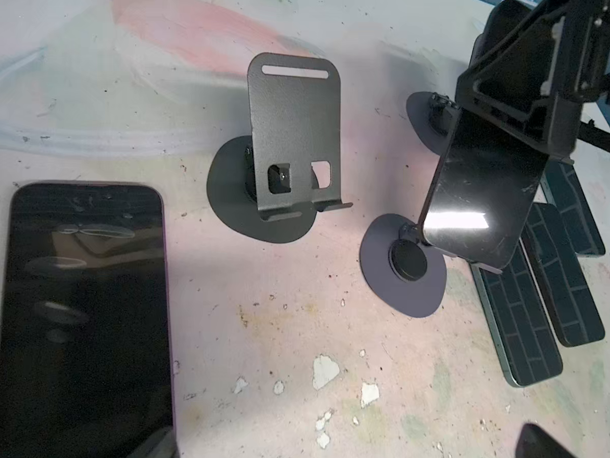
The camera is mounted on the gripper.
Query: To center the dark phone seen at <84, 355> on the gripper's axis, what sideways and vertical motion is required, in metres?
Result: left: 0.129 metres, down: 0.036 metres
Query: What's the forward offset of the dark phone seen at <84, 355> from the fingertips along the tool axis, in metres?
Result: 0.071 metres
